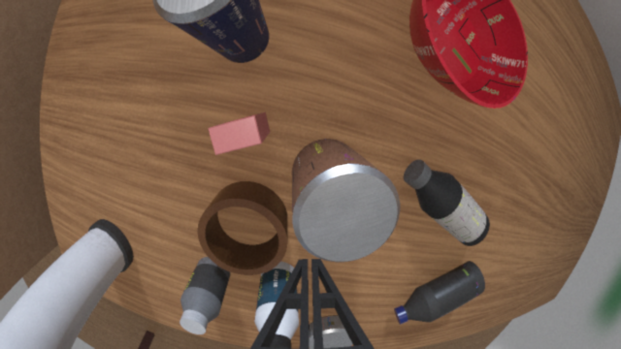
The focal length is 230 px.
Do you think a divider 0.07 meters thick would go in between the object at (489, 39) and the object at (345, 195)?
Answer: Yep
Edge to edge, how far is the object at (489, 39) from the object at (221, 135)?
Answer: ~0.16 meters
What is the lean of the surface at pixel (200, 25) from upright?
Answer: ~0°
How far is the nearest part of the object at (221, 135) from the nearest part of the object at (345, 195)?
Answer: ~0.04 meters
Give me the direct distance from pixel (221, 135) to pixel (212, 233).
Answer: ~0.12 meters
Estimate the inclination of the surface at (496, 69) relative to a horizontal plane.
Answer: ~66°
